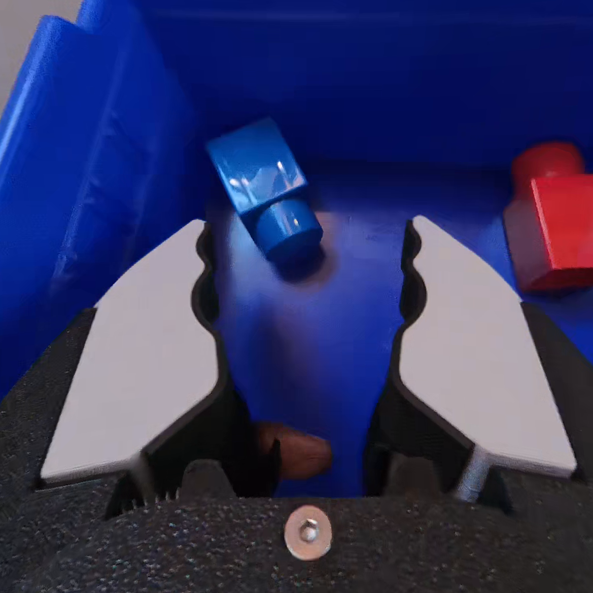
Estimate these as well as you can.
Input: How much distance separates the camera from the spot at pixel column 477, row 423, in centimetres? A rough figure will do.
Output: around 7 centimetres
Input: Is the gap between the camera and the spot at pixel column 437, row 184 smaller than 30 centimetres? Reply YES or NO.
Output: YES
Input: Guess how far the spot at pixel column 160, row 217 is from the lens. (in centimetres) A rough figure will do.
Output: around 16 centimetres
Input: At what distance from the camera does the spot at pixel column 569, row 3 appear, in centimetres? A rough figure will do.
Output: around 10 centimetres
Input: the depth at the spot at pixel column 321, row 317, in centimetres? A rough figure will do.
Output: around 18 centimetres
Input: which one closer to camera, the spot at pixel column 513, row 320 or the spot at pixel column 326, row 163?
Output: the spot at pixel column 513, row 320
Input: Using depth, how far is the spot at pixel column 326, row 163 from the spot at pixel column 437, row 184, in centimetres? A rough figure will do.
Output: around 5 centimetres
